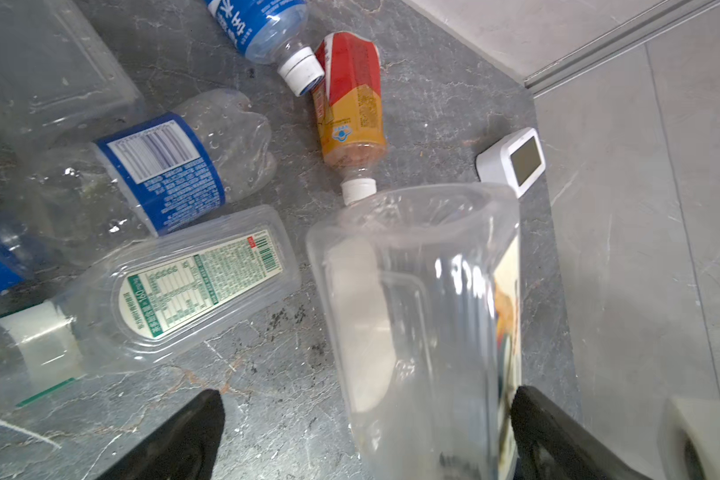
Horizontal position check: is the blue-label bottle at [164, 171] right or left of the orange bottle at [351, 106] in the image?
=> left
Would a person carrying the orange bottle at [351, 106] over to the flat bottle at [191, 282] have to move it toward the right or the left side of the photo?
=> left
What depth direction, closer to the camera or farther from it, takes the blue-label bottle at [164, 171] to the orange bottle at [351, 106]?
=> farther
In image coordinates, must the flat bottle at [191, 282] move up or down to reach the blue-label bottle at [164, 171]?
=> up
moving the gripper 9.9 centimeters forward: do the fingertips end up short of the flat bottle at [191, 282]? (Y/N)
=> N.
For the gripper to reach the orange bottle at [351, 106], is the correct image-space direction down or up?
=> up
